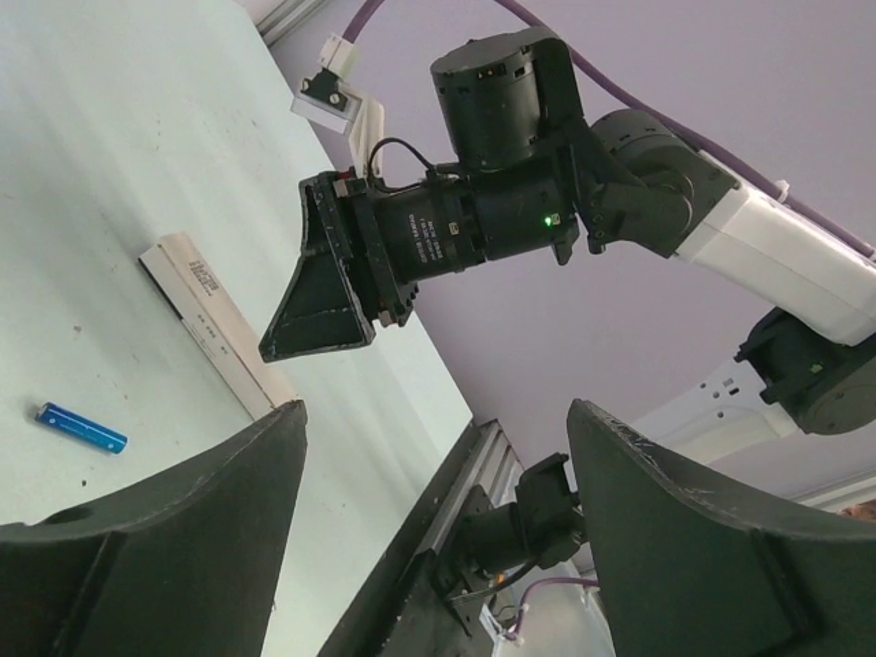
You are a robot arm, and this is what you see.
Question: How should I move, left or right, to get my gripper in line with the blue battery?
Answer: Left

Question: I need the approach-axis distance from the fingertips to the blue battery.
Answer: 5.5 centimetres

